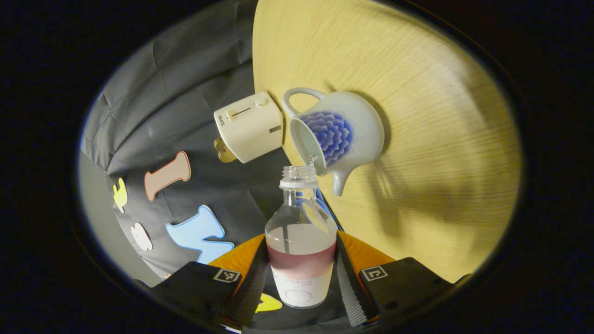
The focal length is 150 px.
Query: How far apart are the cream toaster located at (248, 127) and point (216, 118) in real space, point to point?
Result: Around 9.5 centimetres.
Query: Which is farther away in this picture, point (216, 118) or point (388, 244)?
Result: Point (216, 118).
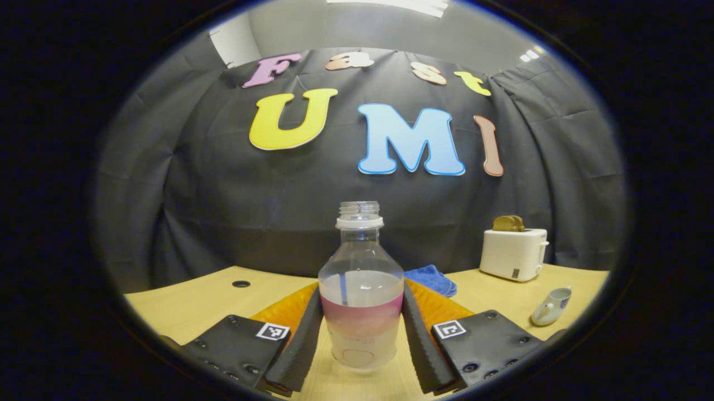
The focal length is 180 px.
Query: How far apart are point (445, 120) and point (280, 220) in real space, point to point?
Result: Around 74.9 centimetres.
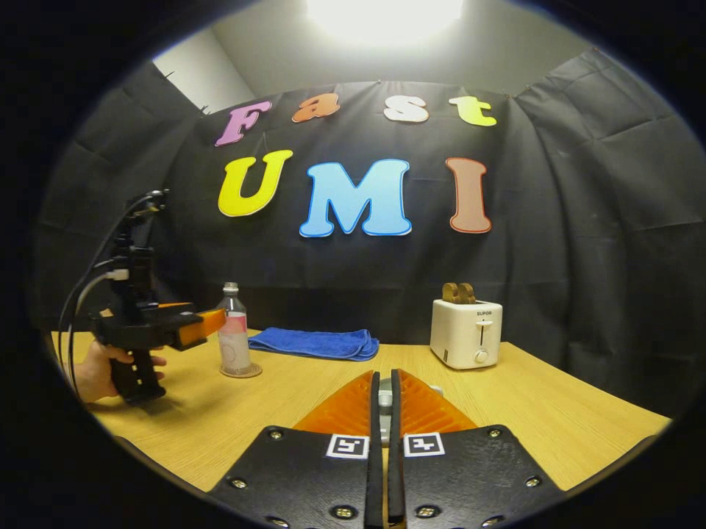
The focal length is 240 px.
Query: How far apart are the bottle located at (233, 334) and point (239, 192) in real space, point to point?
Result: Around 64.9 centimetres.
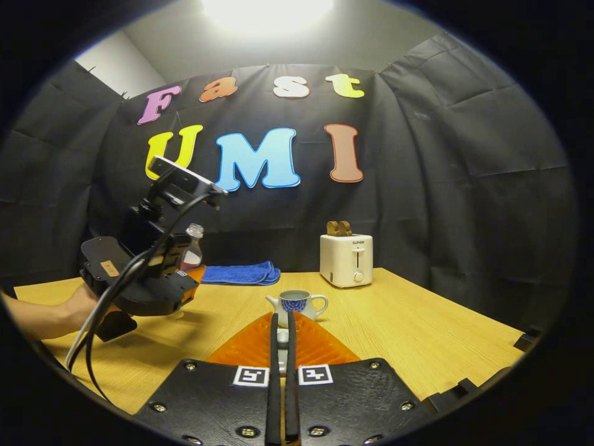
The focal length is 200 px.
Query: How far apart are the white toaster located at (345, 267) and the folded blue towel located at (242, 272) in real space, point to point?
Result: Around 33.9 centimetres.
